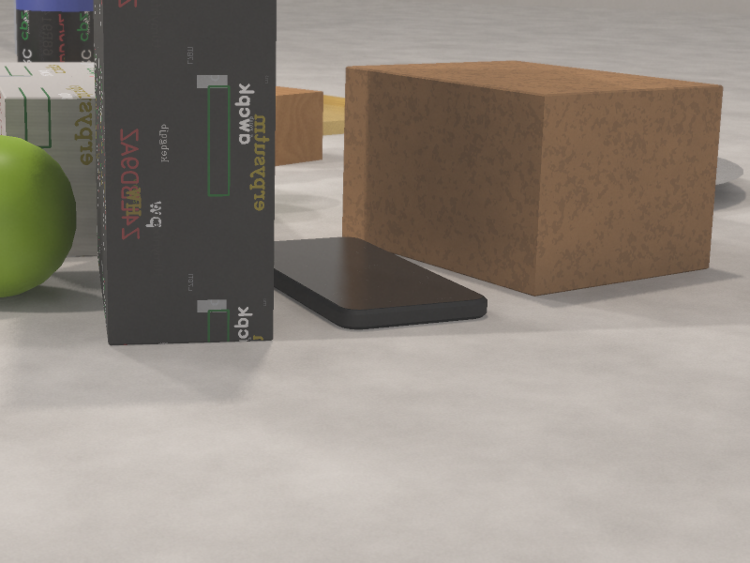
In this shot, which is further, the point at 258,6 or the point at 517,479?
the point at 258,6

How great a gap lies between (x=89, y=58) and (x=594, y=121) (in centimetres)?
54.3

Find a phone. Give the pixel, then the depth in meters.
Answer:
[368,285], 0.624 meters

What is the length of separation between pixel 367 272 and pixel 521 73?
147 millimetres

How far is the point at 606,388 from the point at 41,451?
197 millimetres

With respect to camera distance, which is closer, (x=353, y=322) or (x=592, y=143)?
(x=353, y=322)

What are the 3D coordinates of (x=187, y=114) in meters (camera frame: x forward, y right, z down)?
(0.538, -0.069, -0.061)

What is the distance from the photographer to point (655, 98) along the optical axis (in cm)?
66.7

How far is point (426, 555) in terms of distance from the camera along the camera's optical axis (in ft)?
1.217

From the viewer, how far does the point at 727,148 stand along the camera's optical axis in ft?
3.771

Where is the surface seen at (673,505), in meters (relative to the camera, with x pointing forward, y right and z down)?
(0.408, 0.083, 0.062)

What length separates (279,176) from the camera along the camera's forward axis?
37.63 inches

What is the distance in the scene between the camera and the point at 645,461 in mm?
443

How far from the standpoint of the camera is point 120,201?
540 mm

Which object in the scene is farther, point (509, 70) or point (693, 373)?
point (509, 70)

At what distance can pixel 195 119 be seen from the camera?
0.539 metres

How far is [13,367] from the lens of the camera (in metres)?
0.522
